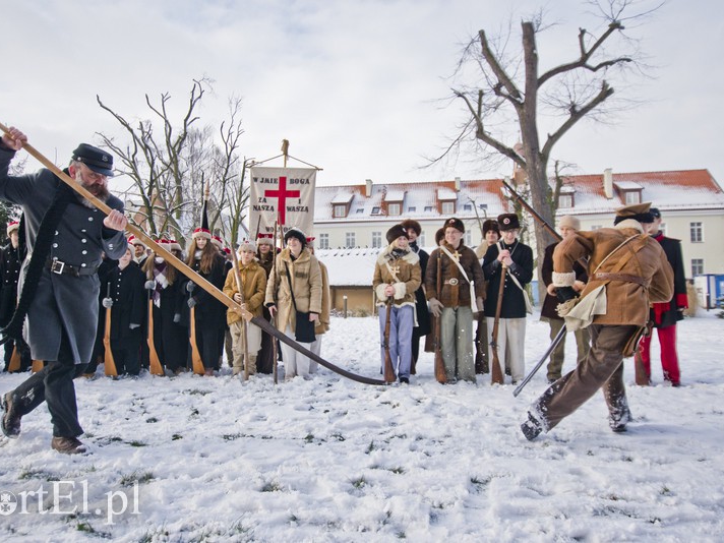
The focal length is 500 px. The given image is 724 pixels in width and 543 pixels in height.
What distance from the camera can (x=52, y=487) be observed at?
2734 millimetres

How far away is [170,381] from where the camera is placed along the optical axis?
6308mm

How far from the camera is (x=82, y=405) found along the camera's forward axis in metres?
4.81

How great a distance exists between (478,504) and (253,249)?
523 centimetres

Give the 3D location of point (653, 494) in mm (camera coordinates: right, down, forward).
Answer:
(1605, 1231, 2804)

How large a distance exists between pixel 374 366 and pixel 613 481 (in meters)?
4.75

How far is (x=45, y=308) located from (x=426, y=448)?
9.29 ft

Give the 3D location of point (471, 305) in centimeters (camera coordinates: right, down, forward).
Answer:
(135, 42, 623)

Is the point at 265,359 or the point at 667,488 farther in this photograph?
the point at 265,359

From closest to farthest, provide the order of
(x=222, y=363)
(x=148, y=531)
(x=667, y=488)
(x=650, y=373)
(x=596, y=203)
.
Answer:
(x=148, y=531)
(x=667, y=488)
(x=650, y=373)
(x=222, y=363)
(x=596, y=203)

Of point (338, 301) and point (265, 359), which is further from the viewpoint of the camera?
point (338, 301)

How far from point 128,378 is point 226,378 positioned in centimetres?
134

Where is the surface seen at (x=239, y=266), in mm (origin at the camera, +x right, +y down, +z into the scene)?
(-1744, -65, 7065)

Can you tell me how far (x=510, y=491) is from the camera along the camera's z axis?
281 cm

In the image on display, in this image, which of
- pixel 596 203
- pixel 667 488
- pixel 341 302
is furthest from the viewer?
pixel 596 203

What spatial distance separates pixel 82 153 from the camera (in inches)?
138

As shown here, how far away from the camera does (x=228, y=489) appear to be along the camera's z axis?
276 cm

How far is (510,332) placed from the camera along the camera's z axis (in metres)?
6.32

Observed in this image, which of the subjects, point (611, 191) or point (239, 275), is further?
point (611, 191)

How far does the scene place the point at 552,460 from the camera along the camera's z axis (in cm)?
337

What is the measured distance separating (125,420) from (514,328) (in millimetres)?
4468

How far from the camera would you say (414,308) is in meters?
6.34

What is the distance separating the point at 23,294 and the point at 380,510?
269 cm
